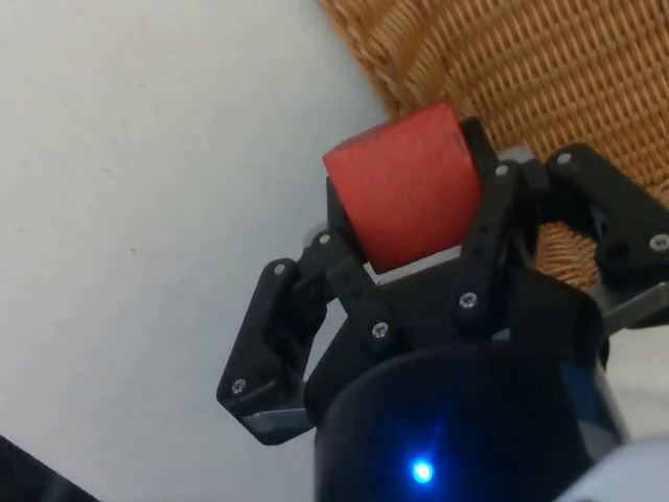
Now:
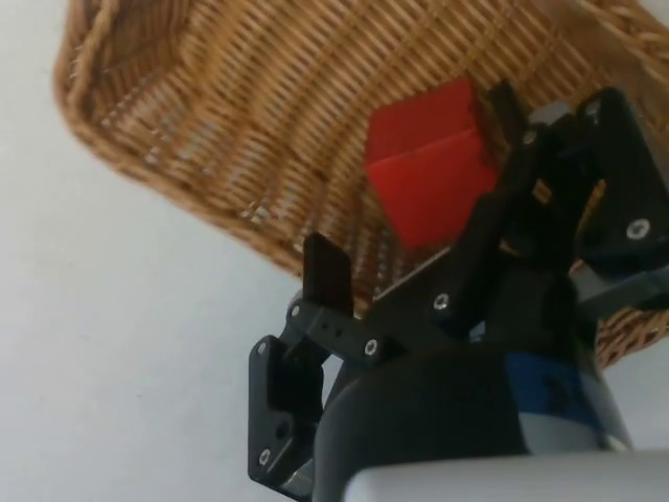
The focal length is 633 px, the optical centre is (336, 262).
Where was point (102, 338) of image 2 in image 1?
[130, 178]
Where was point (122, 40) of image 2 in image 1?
out of view
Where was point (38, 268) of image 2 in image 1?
[102, 82]
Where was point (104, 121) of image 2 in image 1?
out of view
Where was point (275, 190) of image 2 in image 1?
[412, 61]
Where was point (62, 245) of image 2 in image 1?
[143, 64]
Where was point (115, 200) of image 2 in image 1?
[225, 34]
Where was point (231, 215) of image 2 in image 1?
[383, 66]
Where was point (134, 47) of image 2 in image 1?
out of view
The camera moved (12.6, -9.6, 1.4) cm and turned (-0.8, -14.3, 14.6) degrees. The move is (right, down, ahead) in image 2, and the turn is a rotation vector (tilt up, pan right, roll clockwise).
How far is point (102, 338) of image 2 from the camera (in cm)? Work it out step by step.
Match in image 1: (130, 178)
Lens distortion: small
Corrected for the turn = (130, 178) rotated by (0.8, 14.3, -14.6) degrees = (278, 206)
Parallax in x = 278 - 102 = 176 px
Pixels from centre = 278 - 336 = -58 px
Depth = (focal length * move right - pixels from centre * move ahead) / parallax = (633 * 12.6 - (-58) * 1.4) / 176 = (7975.8 - (-81.2)) / 176 = 8057 / 176 = 45.8 cm
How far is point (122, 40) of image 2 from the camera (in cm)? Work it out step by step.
Match in image 1: out of view, so can't triangulate
Depth ~ 26.0 cm
